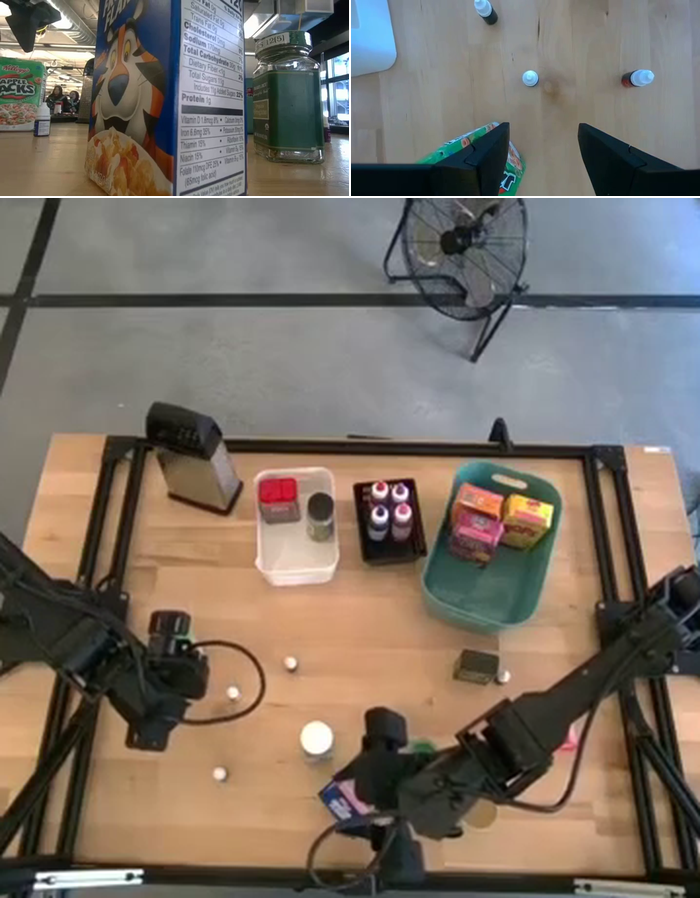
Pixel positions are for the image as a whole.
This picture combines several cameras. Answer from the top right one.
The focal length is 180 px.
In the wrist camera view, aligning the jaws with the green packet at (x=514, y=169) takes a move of 1.0 inches left and 3.4 inches down.
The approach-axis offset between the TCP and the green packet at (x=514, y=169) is 2.4 inches.
